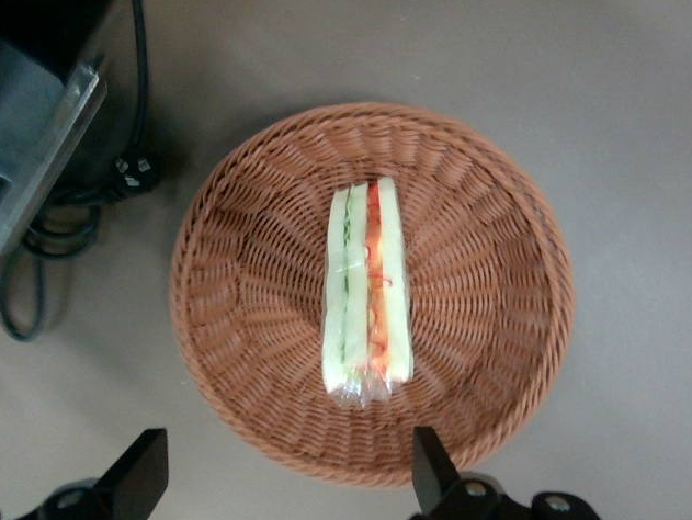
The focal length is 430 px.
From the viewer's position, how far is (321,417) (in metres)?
0.346

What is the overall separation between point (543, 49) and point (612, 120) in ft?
0.241

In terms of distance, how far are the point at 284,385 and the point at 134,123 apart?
243 millimetres

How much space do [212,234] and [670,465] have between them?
42.4 cm

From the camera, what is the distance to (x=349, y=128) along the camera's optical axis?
286 millimetres

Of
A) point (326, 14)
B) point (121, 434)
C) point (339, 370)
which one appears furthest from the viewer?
point (121, 434)

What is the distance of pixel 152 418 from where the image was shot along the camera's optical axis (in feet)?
1.284

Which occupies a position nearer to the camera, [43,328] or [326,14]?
[326,14]

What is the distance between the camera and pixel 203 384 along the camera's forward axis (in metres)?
0.320

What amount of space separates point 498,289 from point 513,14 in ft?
0.665

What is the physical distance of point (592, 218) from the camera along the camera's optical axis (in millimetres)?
327

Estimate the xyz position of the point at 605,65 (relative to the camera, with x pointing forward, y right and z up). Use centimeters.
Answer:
(30.8, 19.0, 14.2)

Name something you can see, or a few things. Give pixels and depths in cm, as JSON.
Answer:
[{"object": "sandwich", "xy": [366, 290], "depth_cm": 26.5}]

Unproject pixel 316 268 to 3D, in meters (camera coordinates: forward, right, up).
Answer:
(0.331, -0.023, -0.006)

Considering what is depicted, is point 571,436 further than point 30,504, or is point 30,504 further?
point 30,504

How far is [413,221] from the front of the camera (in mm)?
324

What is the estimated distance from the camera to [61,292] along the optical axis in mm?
377

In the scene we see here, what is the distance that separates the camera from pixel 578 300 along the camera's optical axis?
0.338m
